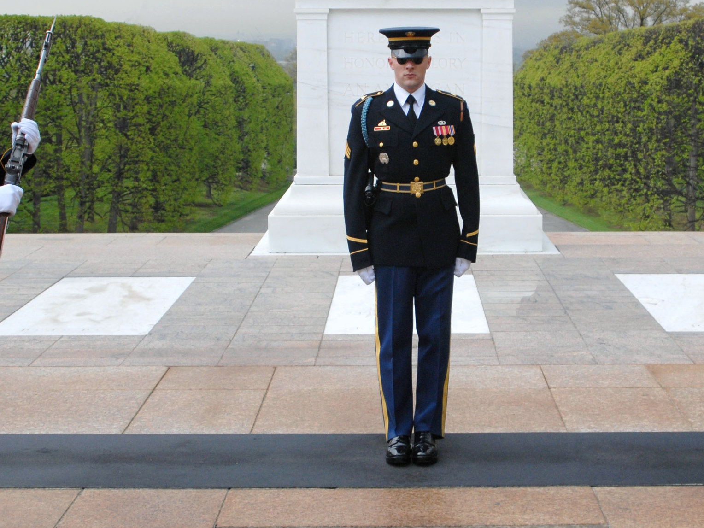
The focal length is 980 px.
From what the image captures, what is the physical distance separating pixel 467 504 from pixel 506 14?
197 inches

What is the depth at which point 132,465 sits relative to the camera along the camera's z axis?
11.5 ft

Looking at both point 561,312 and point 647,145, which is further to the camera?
point 647,145

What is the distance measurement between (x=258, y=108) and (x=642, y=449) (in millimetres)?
22774

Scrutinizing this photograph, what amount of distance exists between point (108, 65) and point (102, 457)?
52.9ft

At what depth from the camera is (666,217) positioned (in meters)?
18.2

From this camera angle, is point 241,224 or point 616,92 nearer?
point 616,92

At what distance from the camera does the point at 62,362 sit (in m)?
4.81

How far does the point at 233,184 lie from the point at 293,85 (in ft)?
19.8

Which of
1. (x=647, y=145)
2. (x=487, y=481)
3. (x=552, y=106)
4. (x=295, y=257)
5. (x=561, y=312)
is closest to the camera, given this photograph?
(x=487, y=481)

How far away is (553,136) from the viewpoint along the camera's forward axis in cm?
2224

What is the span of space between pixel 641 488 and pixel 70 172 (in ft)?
55.4

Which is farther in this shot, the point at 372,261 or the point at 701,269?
the point at 701,269

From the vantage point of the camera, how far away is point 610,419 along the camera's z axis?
384 cm

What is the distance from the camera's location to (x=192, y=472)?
342cm

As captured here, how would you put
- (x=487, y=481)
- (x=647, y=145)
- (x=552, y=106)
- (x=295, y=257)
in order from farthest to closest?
(x=552, y=106) > (x=647, y=145) > (x=295, y=257) > (x=487, y=481)

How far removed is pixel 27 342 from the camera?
5173mm

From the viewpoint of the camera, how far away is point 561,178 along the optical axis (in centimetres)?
2200

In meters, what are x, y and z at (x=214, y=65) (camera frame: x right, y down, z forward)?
(-3.14, -4.57, 22.53)

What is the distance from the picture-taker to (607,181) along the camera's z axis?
63.0ft

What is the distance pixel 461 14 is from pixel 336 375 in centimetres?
381

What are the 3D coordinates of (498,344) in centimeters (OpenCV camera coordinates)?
(74, 41, 492)

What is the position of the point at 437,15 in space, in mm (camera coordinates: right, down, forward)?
(649, -1887, 7335)
